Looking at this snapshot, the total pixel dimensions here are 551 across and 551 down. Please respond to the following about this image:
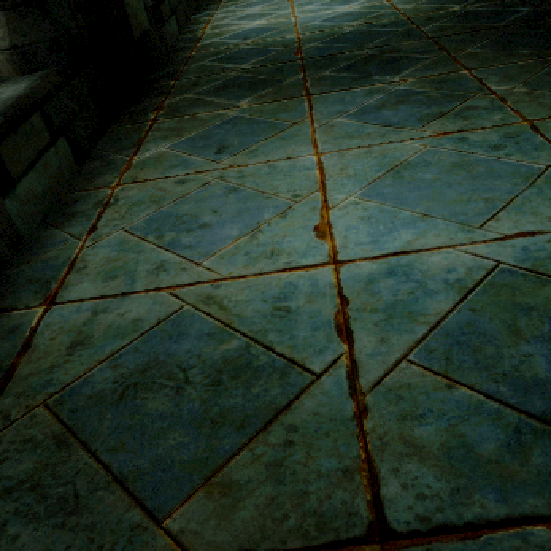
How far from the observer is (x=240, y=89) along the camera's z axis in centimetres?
330

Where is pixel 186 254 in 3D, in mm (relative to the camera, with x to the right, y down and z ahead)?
(-282, -57, 1695)

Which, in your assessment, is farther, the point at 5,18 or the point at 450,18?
the point at 450,18

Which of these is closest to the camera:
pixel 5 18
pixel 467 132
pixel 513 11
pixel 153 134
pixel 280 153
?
pixel 467 132

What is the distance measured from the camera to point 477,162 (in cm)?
190

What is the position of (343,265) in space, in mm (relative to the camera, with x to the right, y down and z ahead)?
(199, -22, 1476)

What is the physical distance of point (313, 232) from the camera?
5.49ft

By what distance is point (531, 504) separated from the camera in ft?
2.52

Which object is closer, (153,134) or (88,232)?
(88,232)

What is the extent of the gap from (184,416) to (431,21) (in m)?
3.92

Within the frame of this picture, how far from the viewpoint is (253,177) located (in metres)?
2.14

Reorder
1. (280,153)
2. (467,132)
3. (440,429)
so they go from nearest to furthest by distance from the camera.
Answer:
1. (440,429)
2. (467,132)
3. (280,153)

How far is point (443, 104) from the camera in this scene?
249 cm

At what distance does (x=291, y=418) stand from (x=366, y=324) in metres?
0.33

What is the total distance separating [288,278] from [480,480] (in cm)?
80

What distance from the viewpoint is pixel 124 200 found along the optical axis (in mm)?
2158

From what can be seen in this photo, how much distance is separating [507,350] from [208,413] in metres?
0.67

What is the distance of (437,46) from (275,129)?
1.49 meters

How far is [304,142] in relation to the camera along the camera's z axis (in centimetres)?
238

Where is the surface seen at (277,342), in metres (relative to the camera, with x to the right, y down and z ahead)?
(0.01, 0.17, 1.24)

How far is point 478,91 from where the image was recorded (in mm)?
2557

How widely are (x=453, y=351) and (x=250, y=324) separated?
515 mm

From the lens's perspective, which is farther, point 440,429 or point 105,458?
point 105,458
